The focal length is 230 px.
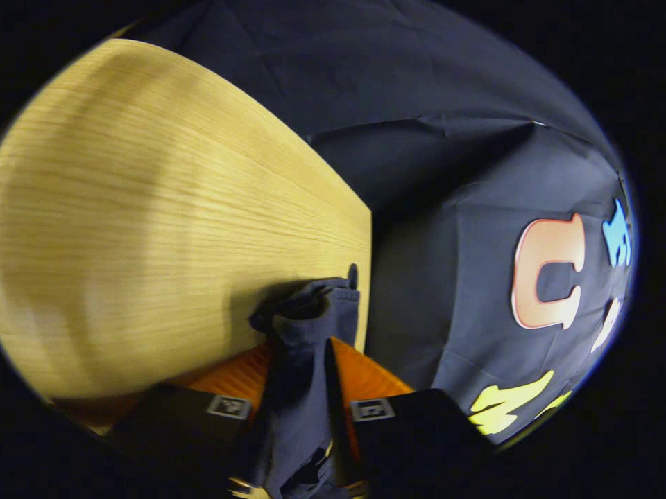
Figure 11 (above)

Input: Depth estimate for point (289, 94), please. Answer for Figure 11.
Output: 15.3 inches
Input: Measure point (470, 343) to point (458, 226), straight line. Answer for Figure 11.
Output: 10.8 inches
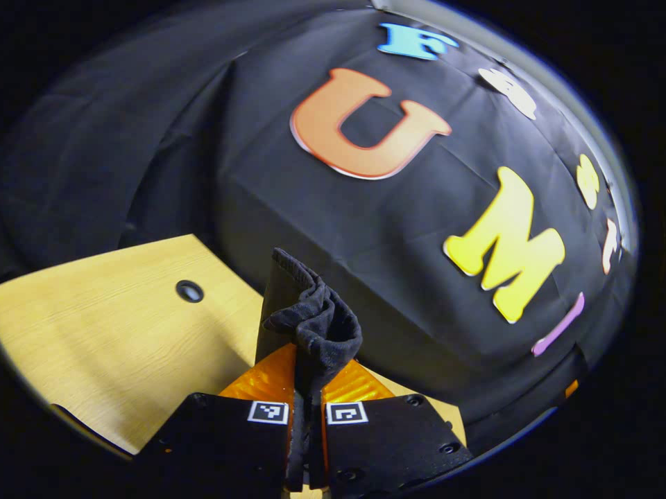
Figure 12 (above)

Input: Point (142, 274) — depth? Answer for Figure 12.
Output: 10.5 inches
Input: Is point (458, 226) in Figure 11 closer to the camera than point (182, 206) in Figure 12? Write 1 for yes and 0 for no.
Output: 1
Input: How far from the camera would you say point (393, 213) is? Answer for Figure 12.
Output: 16.4 inches
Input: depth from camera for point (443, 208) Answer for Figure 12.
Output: 16.0 inches
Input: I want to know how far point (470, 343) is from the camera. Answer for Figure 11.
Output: 14.1 inches
